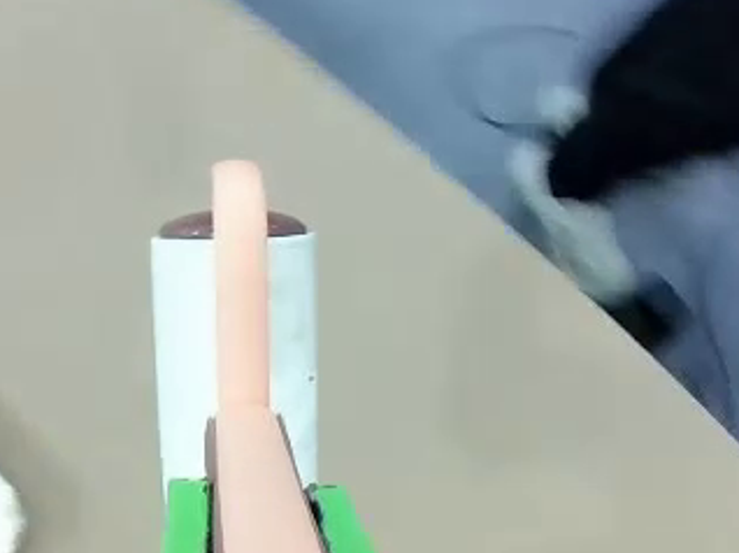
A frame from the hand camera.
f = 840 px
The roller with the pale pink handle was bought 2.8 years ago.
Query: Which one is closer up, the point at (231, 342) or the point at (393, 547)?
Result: the point at (231, 342)
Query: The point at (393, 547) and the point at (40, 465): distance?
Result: 23.1 cm
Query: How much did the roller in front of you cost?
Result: Can't tell from the photo
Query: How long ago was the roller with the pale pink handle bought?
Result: It was bought 2.8 years ago.
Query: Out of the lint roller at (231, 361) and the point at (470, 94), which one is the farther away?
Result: the point at (470, 94)
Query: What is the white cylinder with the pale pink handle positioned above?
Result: The beige surface
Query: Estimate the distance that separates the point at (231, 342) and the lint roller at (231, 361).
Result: 0.4 cm
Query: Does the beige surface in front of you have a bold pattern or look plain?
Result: The beige surface looks plain, with no bold pattern.
